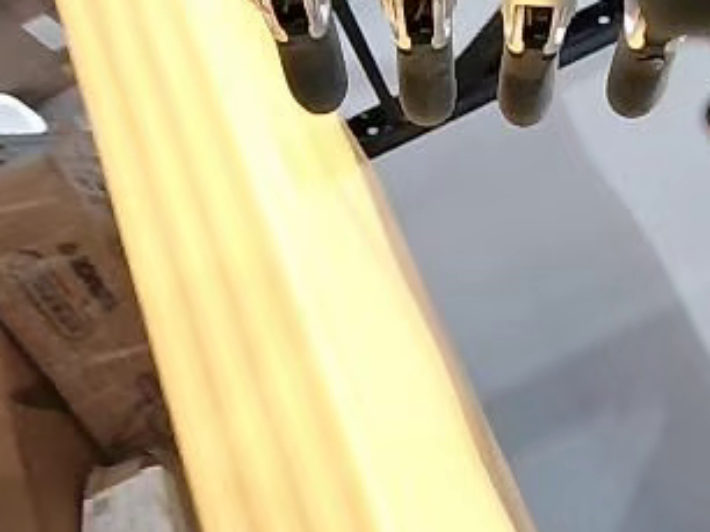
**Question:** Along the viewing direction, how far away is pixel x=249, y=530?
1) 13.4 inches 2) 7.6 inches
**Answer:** 2

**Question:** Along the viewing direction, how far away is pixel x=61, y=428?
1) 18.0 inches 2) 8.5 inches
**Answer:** 1

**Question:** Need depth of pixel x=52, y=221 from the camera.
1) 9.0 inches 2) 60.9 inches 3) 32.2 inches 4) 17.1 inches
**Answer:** 4

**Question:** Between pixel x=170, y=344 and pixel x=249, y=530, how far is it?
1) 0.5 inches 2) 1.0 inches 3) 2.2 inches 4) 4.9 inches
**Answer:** 3

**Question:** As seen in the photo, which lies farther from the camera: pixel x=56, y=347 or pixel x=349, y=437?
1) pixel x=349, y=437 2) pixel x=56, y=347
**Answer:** 2

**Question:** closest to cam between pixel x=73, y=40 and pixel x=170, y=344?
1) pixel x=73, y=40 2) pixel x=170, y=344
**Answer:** 2

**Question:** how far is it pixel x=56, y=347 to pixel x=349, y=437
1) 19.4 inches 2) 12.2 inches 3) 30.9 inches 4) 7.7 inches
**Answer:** 2

